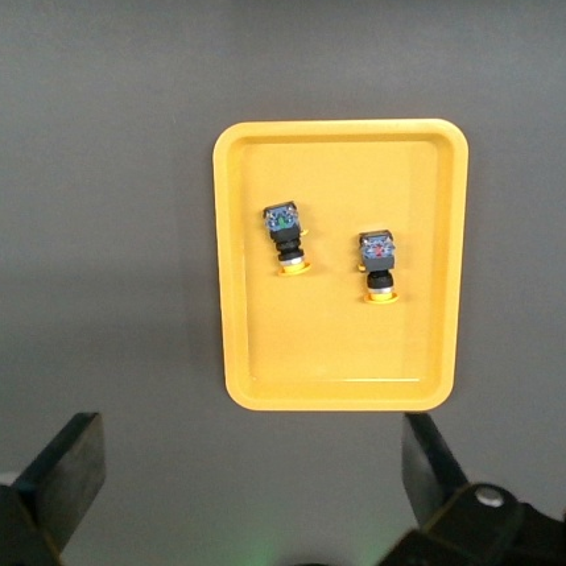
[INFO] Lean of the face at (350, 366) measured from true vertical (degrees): 90
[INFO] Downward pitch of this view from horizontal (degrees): 73
